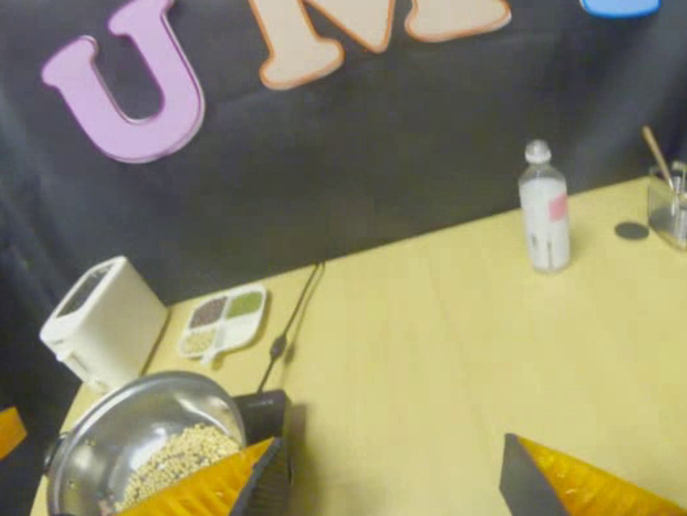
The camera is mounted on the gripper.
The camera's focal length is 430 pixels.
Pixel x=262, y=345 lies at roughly 597 mm from the camera.
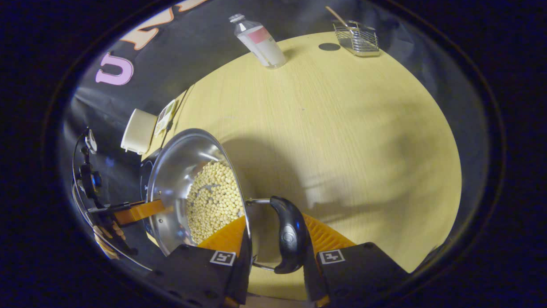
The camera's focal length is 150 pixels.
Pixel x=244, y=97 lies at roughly 293 mm from the camera.
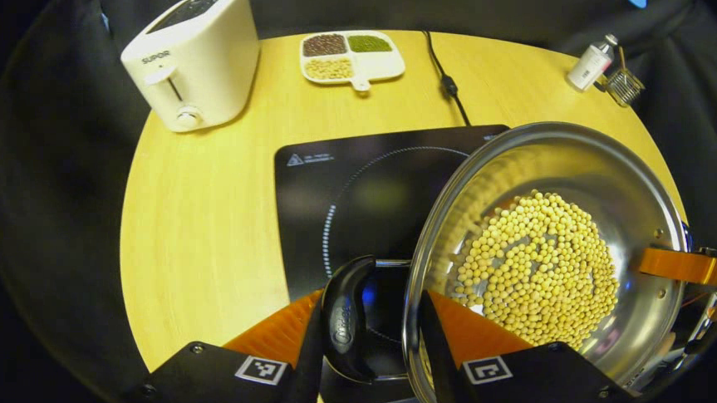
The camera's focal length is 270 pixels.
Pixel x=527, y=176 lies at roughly 184 mm from the camera.
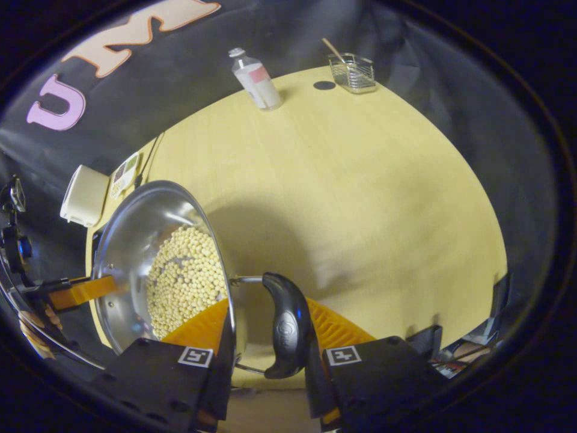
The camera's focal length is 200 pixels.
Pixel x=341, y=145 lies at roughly 297 mm from the camera.
